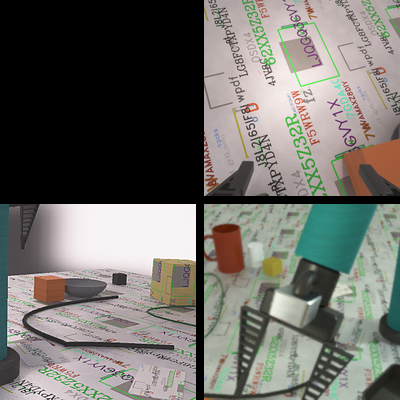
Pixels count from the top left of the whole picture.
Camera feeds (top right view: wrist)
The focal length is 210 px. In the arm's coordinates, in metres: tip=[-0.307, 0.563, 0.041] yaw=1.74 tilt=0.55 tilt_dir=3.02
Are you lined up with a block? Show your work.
Block: at (384, 163)
Going straight down, the gripper lands at: (283, 171)
Error right in the image ≈ 0.090 m
Error up in the image ≈ 0.009 m
Image right, in the arm's axes = (cos(yaw), sin(yaw)) = (cos(1.74), sin(1.74)) = (-0.168, 0.986)
Image up, in the arm's axes = (-sin(yaw), cos(yaw)) = (-0.986, -0.168)
Move = error right · image right + error up · image up = 0.090 · (-0.168, 0.986) + 0.009 · (-0.986, -0.168) = (-0.024, 0.087) m
Target = tip + move = (-0.307, 0.563) + (-0.024, 0.087) = (-0.331, 0.650) m
Length of the move = √((-0.024)² + 0.087²) = 0.090 m
Lined up (within 0.02 m)? 0.090 ≥ 0.02, so no
